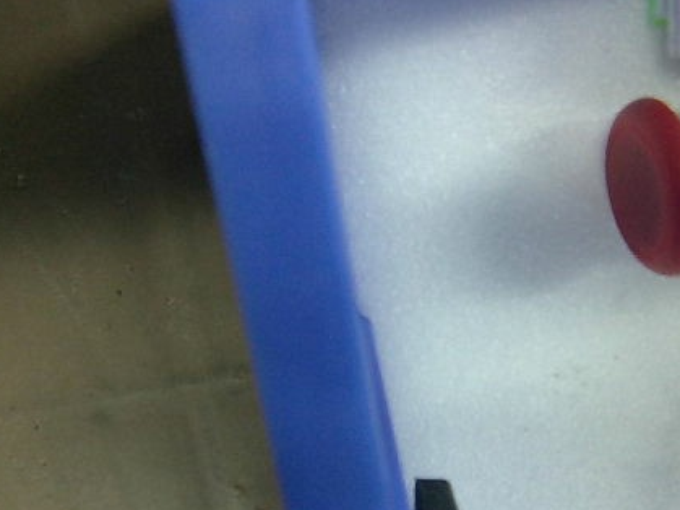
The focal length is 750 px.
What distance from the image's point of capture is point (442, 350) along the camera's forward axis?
0.235m

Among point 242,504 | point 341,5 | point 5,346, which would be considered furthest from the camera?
point 242,504

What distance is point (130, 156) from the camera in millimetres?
218

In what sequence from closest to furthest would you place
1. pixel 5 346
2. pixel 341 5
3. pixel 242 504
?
pixel 341 5, pixel 5 346, pixel 242 504

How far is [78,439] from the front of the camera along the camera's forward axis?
0.803ft

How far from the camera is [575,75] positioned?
0.212m

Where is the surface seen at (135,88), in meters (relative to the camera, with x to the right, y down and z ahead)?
(-0.058, -0.047, 0.213)

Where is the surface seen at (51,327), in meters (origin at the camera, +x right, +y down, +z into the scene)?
(-0.090, 0.023, 0.232)

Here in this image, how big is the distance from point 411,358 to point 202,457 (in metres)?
0.080

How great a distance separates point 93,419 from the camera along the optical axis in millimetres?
243

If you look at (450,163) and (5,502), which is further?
(5,502)

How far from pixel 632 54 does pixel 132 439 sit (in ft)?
0.634

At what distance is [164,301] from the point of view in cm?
23.3

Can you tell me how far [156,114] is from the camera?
0.216 meters

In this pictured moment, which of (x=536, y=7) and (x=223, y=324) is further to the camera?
(x=223, y=324)

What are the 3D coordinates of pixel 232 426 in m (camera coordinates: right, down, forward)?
(-0.036, 0.058, 0.250)

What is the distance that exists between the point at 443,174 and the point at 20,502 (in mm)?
178

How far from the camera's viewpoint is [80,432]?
24.4 cm

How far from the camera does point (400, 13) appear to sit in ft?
0.672

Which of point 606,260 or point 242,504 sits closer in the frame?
point 606,260

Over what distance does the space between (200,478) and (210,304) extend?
64 mm

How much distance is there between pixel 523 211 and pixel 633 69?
0.160ft
